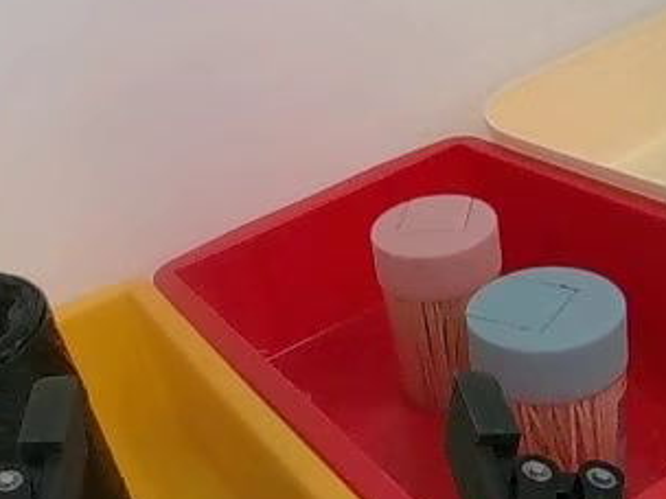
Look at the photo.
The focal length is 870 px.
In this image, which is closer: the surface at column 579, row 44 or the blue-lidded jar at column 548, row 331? blue-lidded jar at column 548, row 331
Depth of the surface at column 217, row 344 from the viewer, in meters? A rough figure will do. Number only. 0.34
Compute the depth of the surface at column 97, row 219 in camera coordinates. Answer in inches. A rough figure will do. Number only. 17
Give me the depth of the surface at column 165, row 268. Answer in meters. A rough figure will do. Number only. 0.41
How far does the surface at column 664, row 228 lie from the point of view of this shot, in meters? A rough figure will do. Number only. 0.37
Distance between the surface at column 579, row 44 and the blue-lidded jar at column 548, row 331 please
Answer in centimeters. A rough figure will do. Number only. 35
